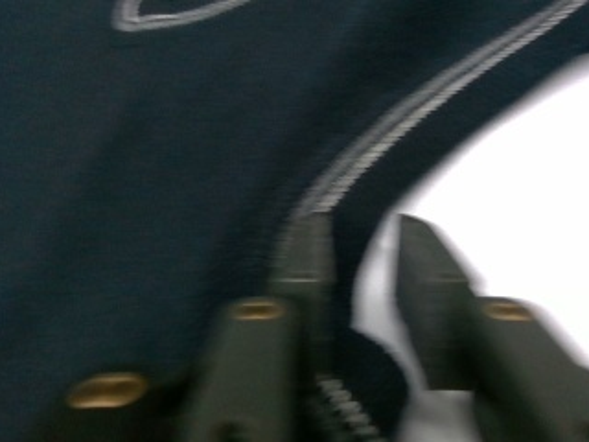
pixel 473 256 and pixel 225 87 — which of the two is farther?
pixel 225 87

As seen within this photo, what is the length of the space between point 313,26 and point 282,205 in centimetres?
8.8

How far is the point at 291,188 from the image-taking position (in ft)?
0.432

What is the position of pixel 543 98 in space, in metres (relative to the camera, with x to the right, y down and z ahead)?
(0.089, -0.044, 0.136)

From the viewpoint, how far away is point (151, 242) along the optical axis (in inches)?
5.42

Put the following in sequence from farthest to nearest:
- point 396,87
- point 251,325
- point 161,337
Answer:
point 396,87 → point 161,337 → point 251,325

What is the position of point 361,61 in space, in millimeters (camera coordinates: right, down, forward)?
(26, -61, 151)

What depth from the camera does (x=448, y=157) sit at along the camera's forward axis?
13.2cm

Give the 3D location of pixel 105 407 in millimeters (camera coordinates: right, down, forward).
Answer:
(-26, 25, 56)

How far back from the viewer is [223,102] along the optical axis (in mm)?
167

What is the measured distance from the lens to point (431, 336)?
7.4 cm

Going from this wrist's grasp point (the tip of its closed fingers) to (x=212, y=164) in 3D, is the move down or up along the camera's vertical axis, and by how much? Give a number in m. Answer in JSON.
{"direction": "up", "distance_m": 0.027}

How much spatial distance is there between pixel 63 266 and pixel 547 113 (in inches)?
6.85

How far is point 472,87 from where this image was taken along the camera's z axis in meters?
0.133

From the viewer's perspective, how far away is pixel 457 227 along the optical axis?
0.395 ft

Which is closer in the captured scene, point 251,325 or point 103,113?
point 251,325

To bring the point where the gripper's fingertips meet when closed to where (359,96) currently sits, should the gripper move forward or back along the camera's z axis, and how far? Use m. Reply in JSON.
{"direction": "forward", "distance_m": 0.035}

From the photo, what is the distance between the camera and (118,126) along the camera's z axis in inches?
6.81

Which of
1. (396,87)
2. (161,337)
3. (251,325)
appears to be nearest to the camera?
(251,325)

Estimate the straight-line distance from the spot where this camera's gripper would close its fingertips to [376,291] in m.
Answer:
0.016

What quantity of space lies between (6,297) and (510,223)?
16.7cm

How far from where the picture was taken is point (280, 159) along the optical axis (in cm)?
14.1

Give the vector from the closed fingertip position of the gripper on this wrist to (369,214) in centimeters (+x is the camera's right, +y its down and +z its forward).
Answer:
(0.6, -0.8, 1.0)

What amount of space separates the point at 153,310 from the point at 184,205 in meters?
0.040

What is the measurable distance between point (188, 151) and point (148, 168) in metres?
0.017
